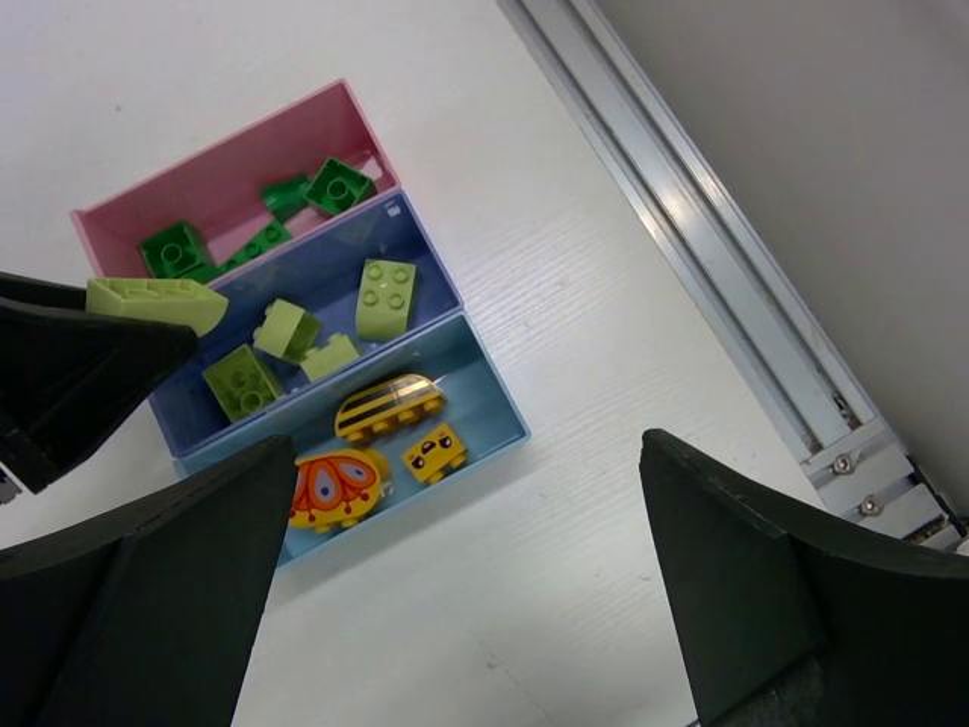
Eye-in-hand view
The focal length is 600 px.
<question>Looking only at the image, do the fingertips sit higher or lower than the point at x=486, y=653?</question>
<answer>The fingertips are higher in the image.</answer>
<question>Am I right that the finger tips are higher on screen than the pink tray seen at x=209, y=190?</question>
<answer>No.</answer>
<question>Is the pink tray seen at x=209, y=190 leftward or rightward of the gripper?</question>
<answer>I'd say left.</answer>
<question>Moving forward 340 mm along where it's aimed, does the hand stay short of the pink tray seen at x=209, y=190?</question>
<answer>No.</answer>
